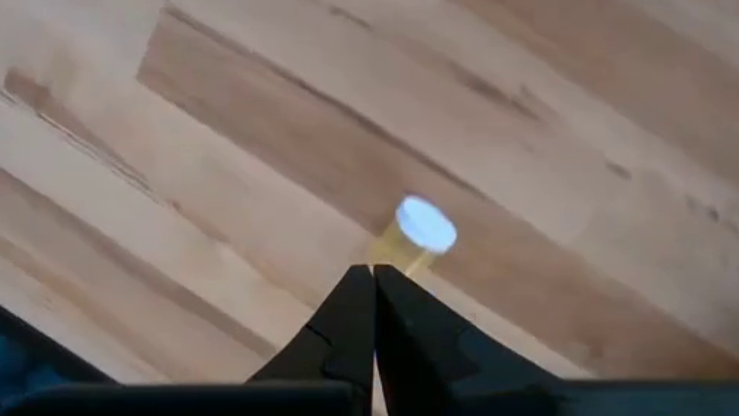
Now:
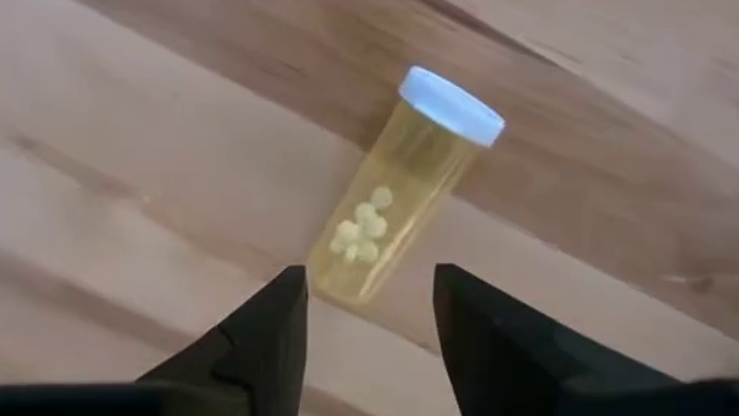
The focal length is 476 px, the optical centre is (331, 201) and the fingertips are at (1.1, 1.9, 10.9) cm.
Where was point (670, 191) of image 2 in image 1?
[572, 288]
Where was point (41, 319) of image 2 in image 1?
[161, 306]
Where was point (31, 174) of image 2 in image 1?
[174, 221]
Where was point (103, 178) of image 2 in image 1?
[216, 229]
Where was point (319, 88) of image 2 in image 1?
[352, 198]
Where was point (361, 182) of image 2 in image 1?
[373, 253]
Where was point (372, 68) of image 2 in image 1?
[385, 191]
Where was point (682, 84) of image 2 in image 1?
[576, 225]
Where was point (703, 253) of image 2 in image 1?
[595, 331]
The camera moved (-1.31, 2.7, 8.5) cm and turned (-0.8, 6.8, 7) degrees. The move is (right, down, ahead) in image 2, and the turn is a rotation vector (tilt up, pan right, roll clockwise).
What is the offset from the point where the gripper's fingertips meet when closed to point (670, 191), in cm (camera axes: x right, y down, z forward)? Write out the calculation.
In image 1: (572, 288)
Lens distortion: small
Without the rotation = (572, 288) rotated by (0.8, -6.8, -7) degrees = (512, 252)
Disparity in x = 512 − 670 = -158 px
Pixels from centre = 512 − 331 = 181 px
Depth = (focal length × move right − pixels from centre × move ahead) ÷ disparity = (476 × (-1.31) − 181 × 8.5) ÷ (-158) = (-623.56 − 1538.5) ÷ (-158) = -2162.06 ÷ (-158) = 13.7 cm
Right of the camera = (x − centre x) × depth ÷ focal length = (670 − 331) × 13.7 ÷ 476 = 9.8 cm
Down from the camera = (y − centre y) × depth ÷ focal length = (191 − 201) × 13.7 ÷ 476 = -0.3 cm
Offset = (right, down, depth) − fingertips = (9.8, -0.3, 13.7) − (1.1, 1.9, 10.9) = (8.7, -2.2, 2.8) cm
Between the fingers? no
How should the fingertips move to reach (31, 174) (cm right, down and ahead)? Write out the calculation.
In image 1: (174, 221)
Lens distortion: small
Without the rotation = (174, 221) rotated by (0.8, -6.8, -7) degrees = (112, 239)
Disparity in x = 112 − 31 = 81 px
Pixels from centre = 112 − 331 = -219 px
Depth = (focal length × move right − pixels from centre × move ahead) ÷ disparity = (476 × (-1.31) − (-219) × 8.5) ÷ 81 = (-623.56 − (-1861.5)) ÷ 81 = 1237.94 ÷ 81 = 15.3 cm
Right of the camera ≈ -9.8 cm
Down from the camera ≈ -0.9 cm
Offset = (right, down, depth) − fingertips = (-9.8, -0.9, 15.3) − (1.1, 1.9, 10.9) = (-10.9, -2.8, 4.4) cm
Between the fingers? no
